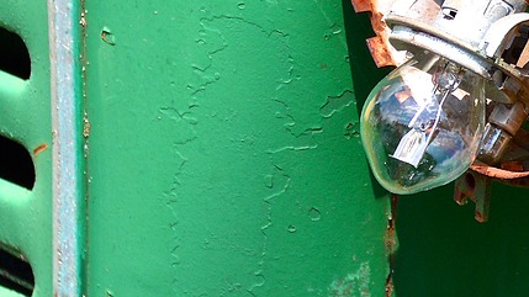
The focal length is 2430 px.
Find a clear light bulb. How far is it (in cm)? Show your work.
Pixel: (424, 125)
Opposite edges: (389, 189), (456, 64)
Apparent size = √((456 - 389)² + (189 - 64)²) = 142 px
Real size ≈ 4.2 cm
Distance from the camera = focal length × real size / apparent size = 2430 × 4.2 / 142 = 71.9 cm
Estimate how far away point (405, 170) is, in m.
0.724
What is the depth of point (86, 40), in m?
0.773
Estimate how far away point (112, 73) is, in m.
0.773
